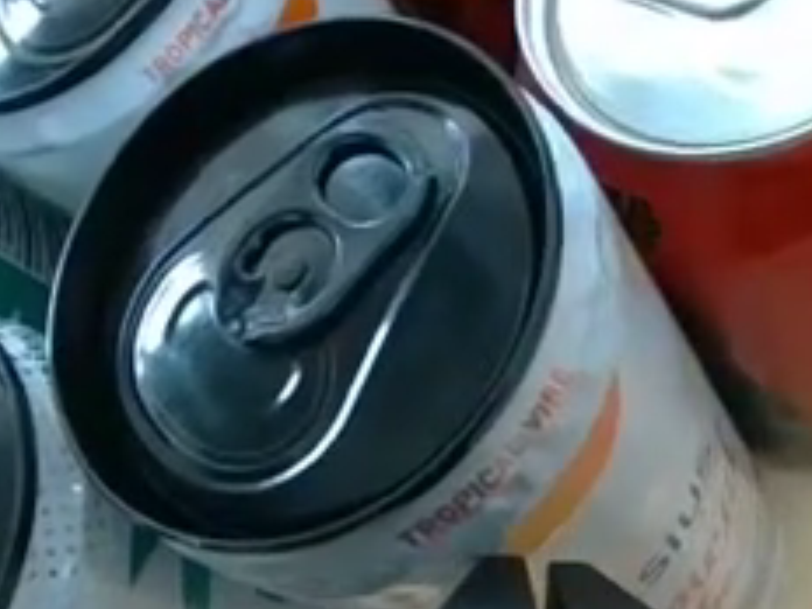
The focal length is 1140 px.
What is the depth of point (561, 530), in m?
0.115
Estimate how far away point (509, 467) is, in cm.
10.3
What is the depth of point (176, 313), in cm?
11.3
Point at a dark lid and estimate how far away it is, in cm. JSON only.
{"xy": [320, 229], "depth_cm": 10.8}
